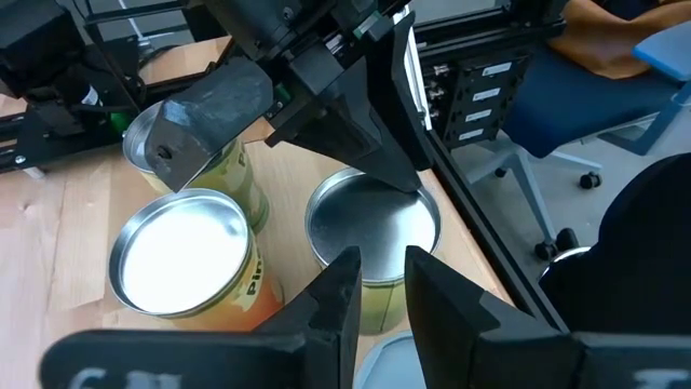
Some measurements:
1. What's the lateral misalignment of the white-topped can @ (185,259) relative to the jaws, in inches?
Looks like 3.6 inches left.
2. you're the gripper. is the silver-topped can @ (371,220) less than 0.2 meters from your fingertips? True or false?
true
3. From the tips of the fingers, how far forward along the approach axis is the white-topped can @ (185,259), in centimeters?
Around 5.3 centimeters forward.
